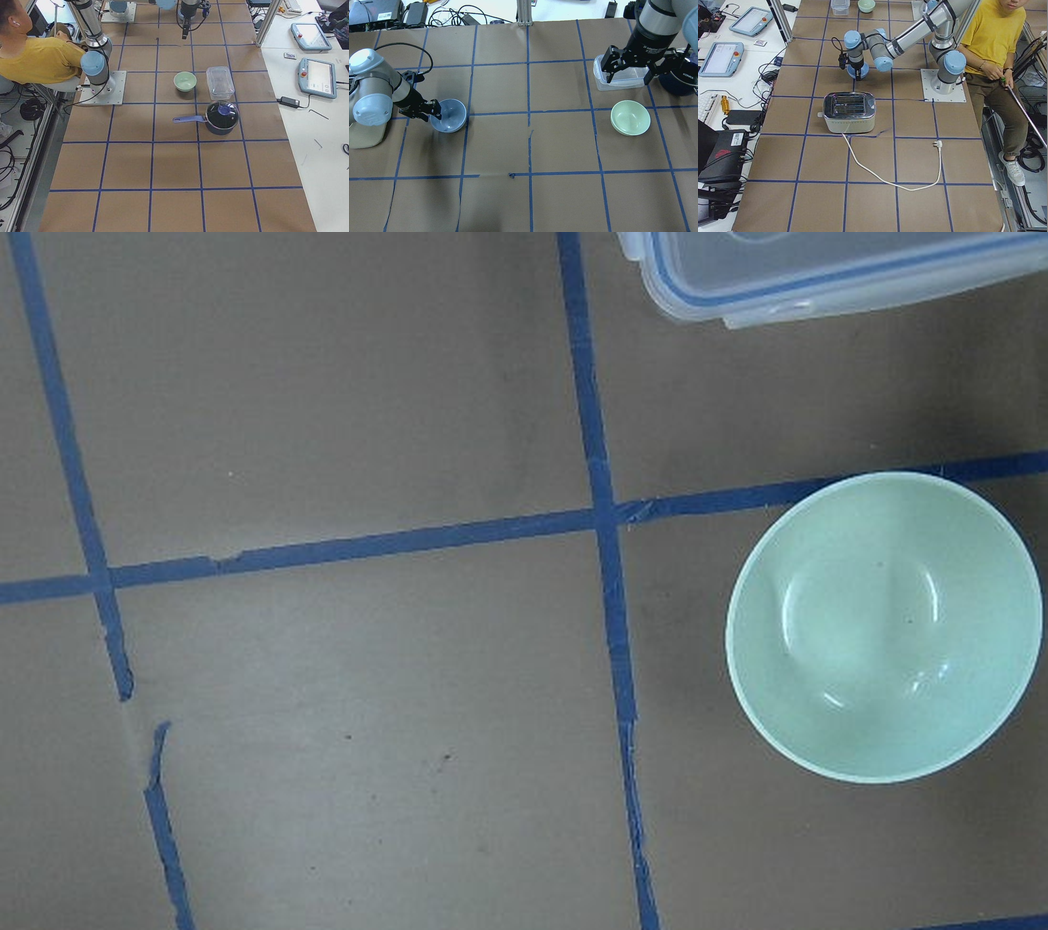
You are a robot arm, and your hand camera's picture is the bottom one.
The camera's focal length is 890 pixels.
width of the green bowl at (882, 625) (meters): 0.13
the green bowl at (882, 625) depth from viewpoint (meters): 0.43
